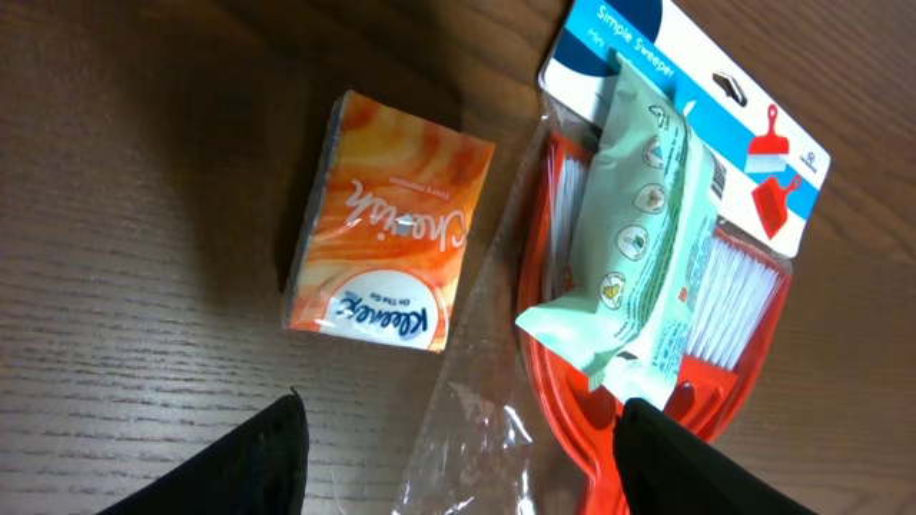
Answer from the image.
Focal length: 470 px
<question>If rows were numbered upward starting from the bottom edge, which of the orange tissue pack or the pale green wipes packet at <616, 326> would be in a lower-numbered row?</question>
<answer>The pale green wipes packet</answer>
<question>To get farther from the pale green wipes packet at <616, 326>, which way should the gripper slide sideways in the camera's view, left or right?</question>
<answer>Left</answer>
<question>After a quarter turn clockwise of the image, which of the orange tissue pack or the pale green wipes packet at <616, 326> lies closer to the right edge?</question>
<answer>The orange tissue pack</answer>
<question>In a swap of the orange tissue pack and the pale green wipes packet at <616, 326>, is the pale green wipes packet at <616, 326>'s trip across the image toward the left or right?</question>
<answer>Left</answer>
